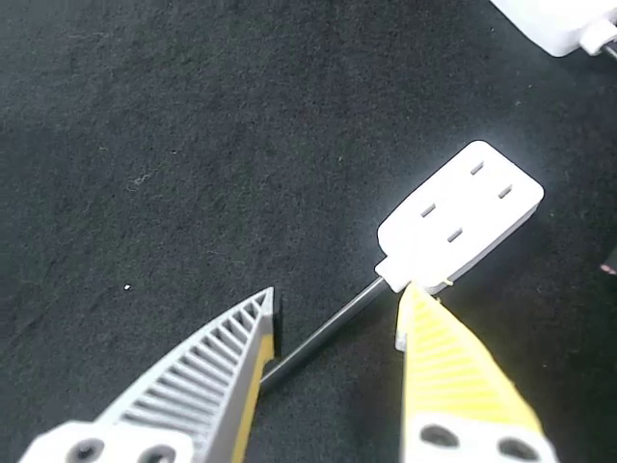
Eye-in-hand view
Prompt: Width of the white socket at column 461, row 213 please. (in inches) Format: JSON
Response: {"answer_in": 1.2}

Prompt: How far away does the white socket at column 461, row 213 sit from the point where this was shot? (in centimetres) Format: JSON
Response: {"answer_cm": 14.2}

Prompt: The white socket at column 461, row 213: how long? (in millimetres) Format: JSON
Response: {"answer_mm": 56}

